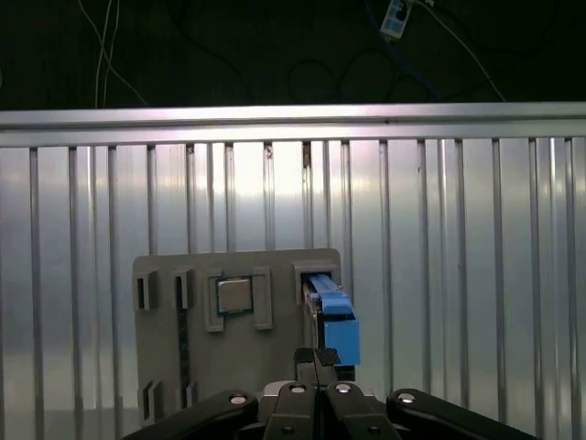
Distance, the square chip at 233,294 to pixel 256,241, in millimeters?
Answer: About 58 millimeters
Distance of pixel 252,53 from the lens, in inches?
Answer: About 48.3 inches
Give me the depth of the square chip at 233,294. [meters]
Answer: About 0.354 meters
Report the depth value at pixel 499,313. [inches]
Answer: About 15.1 inches
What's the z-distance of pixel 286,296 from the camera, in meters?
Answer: About 0.364 meters
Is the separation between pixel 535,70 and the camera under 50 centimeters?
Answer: No
